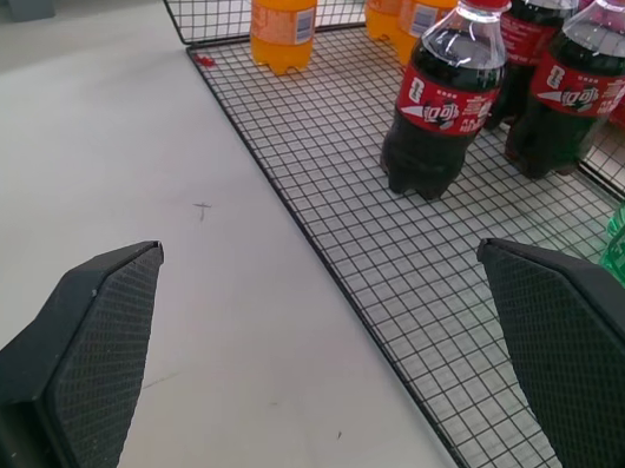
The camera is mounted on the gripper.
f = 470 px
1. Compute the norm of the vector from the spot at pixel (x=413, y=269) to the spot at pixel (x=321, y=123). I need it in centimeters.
approx. 16.6 centimeters
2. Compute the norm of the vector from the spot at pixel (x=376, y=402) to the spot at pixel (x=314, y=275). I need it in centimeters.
approx. 8.5 centimeters
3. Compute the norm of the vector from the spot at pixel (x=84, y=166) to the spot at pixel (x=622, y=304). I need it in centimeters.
approx. 34.0 centimeters
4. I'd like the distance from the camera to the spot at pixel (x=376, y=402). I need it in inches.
approx. 9.6 inches
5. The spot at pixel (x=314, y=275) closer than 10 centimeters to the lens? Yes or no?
no
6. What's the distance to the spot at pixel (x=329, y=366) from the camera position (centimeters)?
approx. 25.4 centimeters
